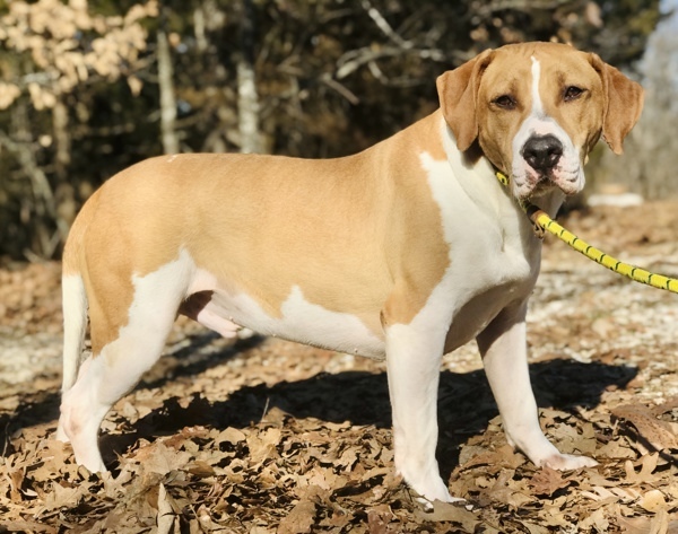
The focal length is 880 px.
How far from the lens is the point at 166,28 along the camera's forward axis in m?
15.0

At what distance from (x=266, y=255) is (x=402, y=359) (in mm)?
852

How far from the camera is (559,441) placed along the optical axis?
4.53 m

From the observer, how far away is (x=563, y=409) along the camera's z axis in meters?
5.14

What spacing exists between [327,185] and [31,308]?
750cm

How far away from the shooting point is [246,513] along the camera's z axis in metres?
3.69

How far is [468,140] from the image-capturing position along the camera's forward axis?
3586mm

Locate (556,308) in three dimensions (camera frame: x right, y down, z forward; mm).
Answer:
(2134, 410, 8586)

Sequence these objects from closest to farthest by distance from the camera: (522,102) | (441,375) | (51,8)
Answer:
1. (522,102)
2. (441,375)
3. (51,8)

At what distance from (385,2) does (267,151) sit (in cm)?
410

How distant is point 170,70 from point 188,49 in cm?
196

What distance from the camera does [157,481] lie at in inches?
145

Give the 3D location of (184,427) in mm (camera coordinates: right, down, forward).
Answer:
(-870, 905, 4934)

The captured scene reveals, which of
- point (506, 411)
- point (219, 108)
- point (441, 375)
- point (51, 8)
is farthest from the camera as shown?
point (219, 108)

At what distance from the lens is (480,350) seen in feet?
14.6

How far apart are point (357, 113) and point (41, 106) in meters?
6.84

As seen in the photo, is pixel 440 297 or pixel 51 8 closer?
pixel 440 297

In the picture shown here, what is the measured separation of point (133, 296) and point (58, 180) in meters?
15.4

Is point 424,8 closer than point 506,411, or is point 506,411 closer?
point 506,411

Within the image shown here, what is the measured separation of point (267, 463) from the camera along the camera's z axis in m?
4.30

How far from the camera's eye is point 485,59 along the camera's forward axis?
3.69 m

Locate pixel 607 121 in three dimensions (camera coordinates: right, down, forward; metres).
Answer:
(1.12, -0.61, 3.64)

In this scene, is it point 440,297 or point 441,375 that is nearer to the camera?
point 440,297
